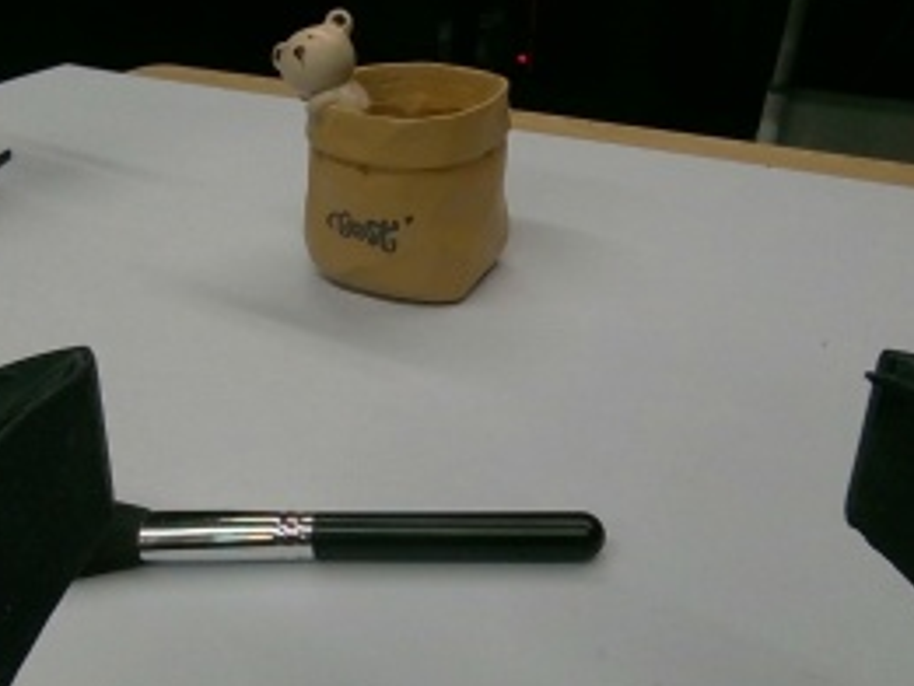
the small bear at 313,57 depth value ... 26.7 centimetres
width of the tan pot at 407,204 ... 7.4 centimetres
the tan pot at 407,204 camera distance ... 27.8 centimetres
